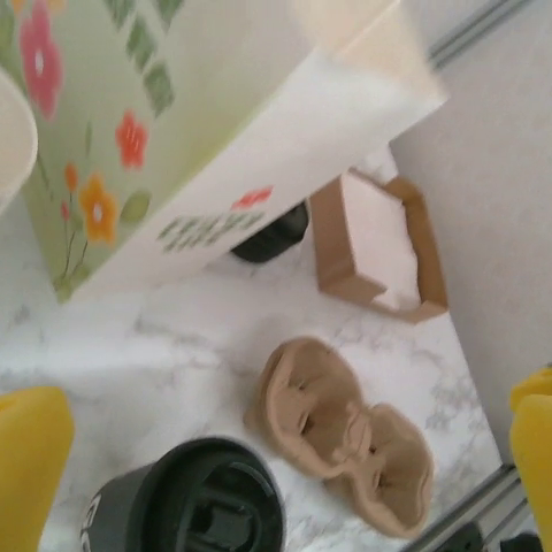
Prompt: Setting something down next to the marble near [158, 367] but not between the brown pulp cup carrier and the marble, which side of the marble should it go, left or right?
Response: left

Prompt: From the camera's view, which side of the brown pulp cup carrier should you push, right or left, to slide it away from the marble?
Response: left

